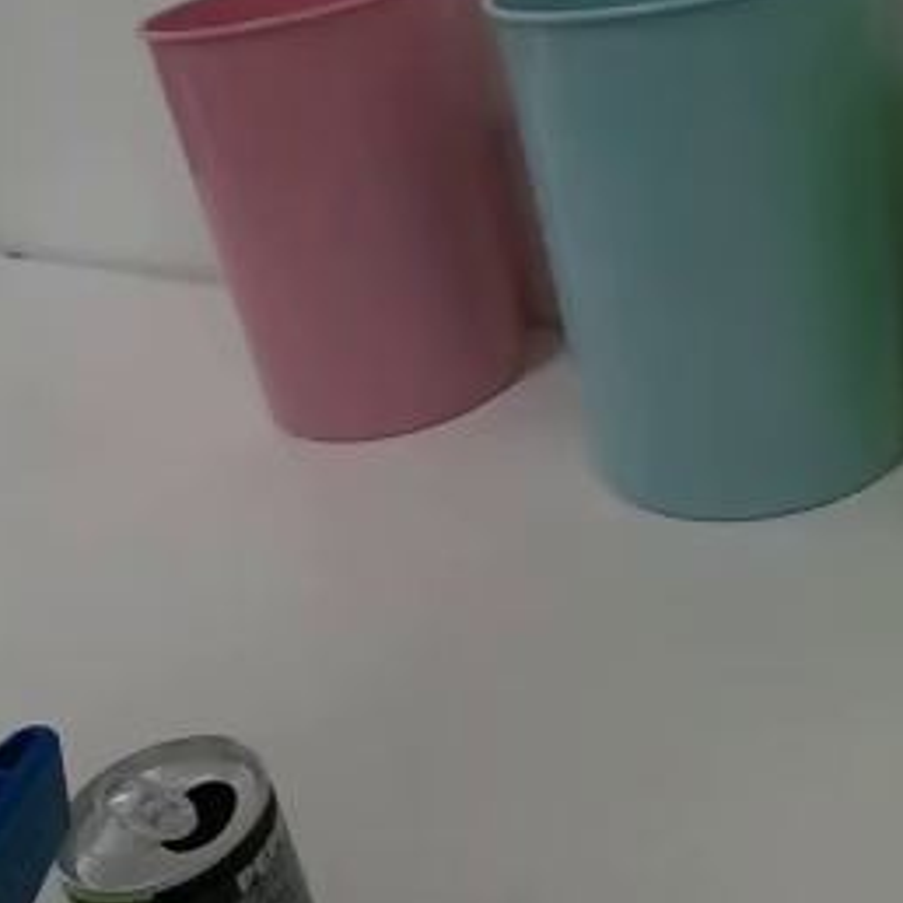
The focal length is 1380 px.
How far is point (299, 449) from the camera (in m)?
0.730
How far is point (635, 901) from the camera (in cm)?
41.0
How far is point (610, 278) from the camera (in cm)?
56.0
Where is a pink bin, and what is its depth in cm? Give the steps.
Pixel: (351, 169)
Edges: (216, 244), (502, 149)
Span in pixels = sqrt((502 - 216)**2 + (244 - 149)**2) = 301 px
Physical span ~ 15.7 cm
Distance = focal length * physical span / span in pixels = 1380 * 15.7 / 301 = 72.0 cm
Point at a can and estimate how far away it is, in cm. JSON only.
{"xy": [194, 894], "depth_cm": 31.1}
